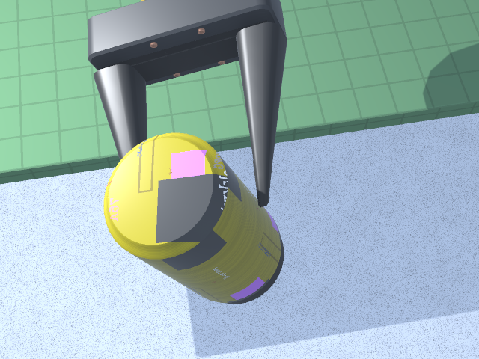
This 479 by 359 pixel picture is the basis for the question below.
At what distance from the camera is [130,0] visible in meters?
0.959

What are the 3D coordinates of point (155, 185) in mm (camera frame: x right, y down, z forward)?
(-45, 3, 381)

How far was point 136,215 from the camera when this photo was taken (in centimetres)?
37.7

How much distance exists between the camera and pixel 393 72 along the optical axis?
2.951 ft

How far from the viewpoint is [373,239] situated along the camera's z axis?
157.1 centimetres

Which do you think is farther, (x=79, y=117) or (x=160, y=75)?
(x=79, y=117)

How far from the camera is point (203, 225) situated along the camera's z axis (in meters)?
0.366

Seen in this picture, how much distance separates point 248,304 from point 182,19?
1100 mm

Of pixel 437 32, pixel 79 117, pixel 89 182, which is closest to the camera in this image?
pixel 79 117

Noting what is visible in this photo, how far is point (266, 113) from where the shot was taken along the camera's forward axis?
443 mm

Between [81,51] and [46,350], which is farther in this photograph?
[46,350]

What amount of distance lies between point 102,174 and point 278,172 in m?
0.407

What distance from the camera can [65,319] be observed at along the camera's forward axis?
1.491m

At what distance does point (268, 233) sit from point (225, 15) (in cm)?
14.3

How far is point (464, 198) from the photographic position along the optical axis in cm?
161.7

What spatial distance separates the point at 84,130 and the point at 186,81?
14.1 cm

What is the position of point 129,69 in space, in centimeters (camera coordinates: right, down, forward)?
(-7.5, -7.4, 48.4)

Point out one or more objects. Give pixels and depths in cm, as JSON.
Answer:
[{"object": "jar", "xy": [193, 219], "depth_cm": 36.6}]
